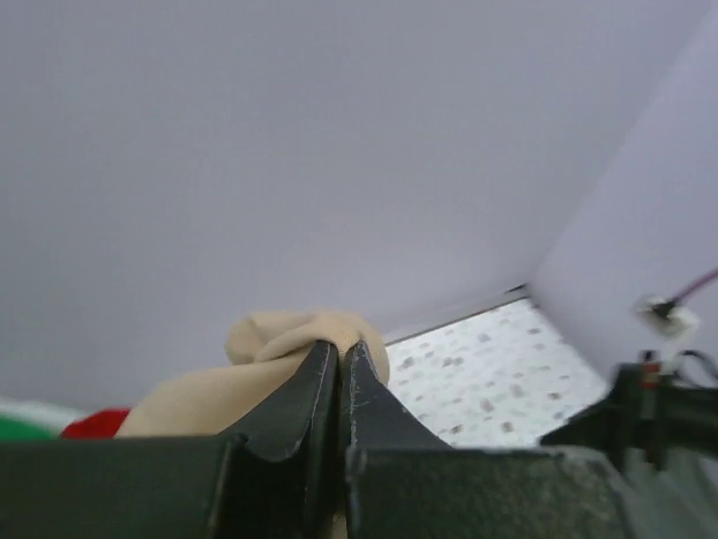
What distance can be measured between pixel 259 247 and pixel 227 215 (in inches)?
2.54

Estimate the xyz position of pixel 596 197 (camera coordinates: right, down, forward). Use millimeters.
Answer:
(452, -136, 844)

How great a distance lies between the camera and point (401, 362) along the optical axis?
0.761 m

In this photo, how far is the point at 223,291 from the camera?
20.67 inches

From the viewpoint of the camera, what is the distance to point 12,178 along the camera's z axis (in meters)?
0.329

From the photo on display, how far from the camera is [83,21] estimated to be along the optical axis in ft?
0.933

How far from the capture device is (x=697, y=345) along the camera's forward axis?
73.3 centimetres

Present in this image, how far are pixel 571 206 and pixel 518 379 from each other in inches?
13.37

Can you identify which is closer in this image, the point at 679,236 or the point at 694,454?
the point at 694,454

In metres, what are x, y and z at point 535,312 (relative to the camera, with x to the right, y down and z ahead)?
(0.371, 0.090, 0.939)

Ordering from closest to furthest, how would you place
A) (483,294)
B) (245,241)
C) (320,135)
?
(320,135) < (245,241) < (483,294)

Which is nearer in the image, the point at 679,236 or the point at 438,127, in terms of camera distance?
the point at 438,127

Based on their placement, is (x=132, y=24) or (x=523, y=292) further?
(x=523, y=292)

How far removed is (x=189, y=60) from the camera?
33.1 cm

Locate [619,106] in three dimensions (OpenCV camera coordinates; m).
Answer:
(0.398, -0.249, 0.676)

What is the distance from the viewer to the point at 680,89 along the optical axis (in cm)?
69.5

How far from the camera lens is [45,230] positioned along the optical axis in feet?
1.210

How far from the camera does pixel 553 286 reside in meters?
0.959

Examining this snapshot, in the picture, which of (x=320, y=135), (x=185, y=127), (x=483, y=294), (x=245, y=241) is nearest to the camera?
(x=185, y=127)

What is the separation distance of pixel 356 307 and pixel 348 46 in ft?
1.329

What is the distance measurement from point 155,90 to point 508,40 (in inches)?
14.04

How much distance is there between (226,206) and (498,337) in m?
0.608

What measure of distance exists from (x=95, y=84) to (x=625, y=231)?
0.836 m
